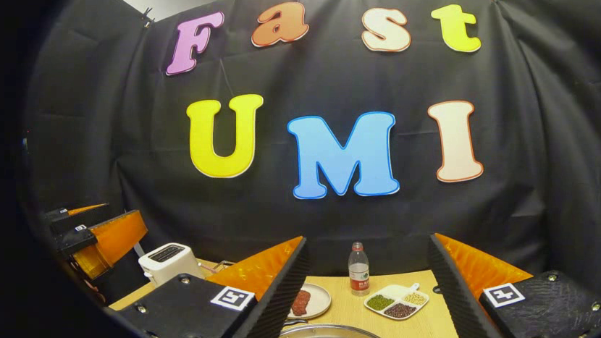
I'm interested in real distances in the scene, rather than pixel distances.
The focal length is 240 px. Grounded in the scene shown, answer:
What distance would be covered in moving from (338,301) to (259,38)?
1066 mm

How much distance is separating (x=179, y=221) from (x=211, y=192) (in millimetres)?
219

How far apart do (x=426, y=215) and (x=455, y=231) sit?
0.429 ft

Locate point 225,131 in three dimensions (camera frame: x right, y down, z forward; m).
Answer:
(-0.277, -0.143, 0.803)

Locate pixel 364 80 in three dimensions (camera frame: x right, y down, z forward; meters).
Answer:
(0.198, -0.325, 0.681)

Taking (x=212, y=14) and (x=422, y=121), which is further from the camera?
(x=212, y=14)

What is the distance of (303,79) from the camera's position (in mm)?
729

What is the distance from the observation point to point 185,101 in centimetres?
82.0

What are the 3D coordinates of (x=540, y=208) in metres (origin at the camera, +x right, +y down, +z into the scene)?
(0.800, 0.202, 0.469)

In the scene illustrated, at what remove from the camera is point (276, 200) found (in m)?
0.79

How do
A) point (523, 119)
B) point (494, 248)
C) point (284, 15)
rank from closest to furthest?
point (523, 119)
point (494, 248)
point (284, 15)

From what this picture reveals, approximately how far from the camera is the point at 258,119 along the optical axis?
77.5 cm

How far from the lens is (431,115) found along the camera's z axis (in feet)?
2.08

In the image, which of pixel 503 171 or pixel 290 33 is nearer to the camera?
pixel 503 171

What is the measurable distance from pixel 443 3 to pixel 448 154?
73.4cm

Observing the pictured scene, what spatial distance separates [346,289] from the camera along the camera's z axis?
67.4cm

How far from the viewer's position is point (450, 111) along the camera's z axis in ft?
2.01

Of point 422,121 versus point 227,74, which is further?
point 227,74

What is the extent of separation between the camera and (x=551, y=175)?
427mm

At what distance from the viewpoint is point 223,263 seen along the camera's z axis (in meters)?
0.75

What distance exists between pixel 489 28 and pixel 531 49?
0.21 meters

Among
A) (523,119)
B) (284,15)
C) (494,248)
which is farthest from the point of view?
(284,15)

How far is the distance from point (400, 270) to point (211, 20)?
1.39 m
